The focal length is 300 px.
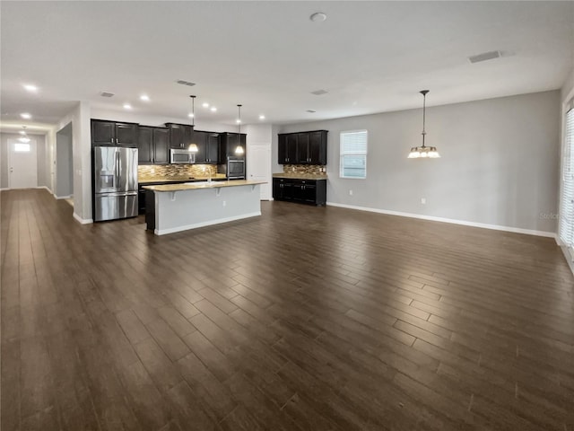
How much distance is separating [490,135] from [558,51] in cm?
286

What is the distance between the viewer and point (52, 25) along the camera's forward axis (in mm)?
2938

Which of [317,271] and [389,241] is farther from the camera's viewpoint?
[389,241]

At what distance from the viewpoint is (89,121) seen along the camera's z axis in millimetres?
6629

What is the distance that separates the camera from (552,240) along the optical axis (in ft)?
17.9

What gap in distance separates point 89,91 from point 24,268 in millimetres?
3432

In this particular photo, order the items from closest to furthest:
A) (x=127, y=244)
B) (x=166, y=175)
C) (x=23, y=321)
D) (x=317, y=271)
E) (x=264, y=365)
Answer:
(x=264, y=365) → (x=23, y=321) → (x=317, y=271) → (x=127, y=244) → (x=166, y=175)

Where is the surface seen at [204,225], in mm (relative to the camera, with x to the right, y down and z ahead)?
(-1832, 228, 6527)

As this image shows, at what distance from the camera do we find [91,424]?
5.17 ft

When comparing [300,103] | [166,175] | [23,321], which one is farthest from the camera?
[166,175]

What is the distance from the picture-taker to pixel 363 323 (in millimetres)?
2590

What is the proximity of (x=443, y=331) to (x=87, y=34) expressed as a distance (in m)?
4.51

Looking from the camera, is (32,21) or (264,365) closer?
(264,365)

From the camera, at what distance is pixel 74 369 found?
78.5 inches

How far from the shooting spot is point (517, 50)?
358 centimetres

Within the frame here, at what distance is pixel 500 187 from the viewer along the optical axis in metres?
6.22

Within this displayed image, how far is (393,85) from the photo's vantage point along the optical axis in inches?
201

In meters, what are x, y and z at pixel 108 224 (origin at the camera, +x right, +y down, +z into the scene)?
(-4.04, 0.19, 6.71)

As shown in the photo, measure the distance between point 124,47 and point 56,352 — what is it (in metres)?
3.24

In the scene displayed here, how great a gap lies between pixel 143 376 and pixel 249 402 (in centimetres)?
75

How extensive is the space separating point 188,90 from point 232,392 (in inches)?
203

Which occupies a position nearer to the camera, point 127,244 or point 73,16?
point 73,16

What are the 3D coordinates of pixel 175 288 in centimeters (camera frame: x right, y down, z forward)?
(-124, 81, 329)
